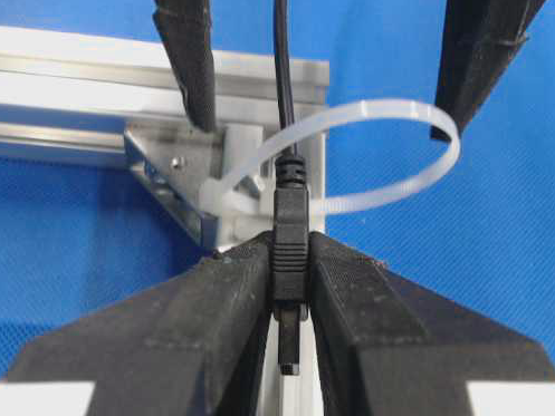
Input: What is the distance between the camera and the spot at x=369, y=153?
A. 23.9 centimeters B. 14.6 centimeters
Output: A. 23.9 centimeters
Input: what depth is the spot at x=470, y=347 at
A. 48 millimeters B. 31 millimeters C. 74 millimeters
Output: C. 74 millimeters
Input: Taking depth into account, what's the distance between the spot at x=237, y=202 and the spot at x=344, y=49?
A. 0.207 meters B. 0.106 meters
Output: B. 0.106 meters
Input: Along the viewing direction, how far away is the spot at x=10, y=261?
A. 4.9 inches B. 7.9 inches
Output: B. 7.9 inches
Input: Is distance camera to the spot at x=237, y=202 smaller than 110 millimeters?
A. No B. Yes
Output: A. No
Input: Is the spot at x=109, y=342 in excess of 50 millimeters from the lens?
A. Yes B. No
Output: A. Yes
